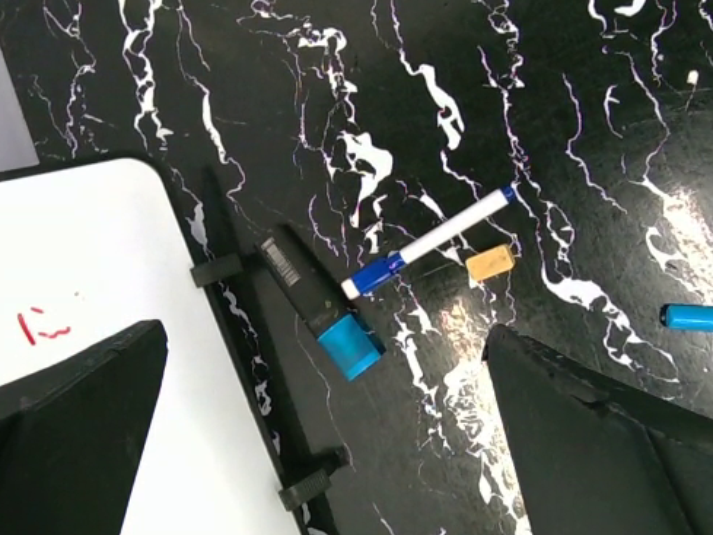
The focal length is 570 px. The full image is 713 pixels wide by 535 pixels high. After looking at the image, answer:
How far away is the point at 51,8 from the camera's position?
40.8 centimetres

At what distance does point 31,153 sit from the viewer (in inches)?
16.68

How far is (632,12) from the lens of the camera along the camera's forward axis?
0.30 meters

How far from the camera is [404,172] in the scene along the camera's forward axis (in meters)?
0.34

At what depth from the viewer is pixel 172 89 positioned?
382 mm

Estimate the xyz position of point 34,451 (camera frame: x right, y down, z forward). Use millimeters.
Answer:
(-49, 28, 83)

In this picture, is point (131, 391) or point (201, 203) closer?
point (131, 391)

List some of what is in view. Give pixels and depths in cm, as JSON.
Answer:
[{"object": "blue-tipped white pen", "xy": [426, 247], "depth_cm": 33.0}, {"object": "whiteboard", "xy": [41, 273], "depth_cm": 29.9}]

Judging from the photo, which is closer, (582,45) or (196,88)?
(582,45)

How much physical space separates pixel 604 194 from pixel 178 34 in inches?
11.35

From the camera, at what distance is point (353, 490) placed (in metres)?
0.36

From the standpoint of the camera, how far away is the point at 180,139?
0.38 metres

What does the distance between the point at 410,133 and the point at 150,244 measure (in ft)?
0.55

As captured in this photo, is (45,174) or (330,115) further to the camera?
(330,115)

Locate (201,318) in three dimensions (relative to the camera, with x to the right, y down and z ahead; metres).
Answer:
(-0.095, 0.031, 0.345)

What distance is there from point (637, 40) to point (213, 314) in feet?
0.93

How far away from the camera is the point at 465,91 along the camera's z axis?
1.066 feet

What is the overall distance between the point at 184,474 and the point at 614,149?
0.29 m
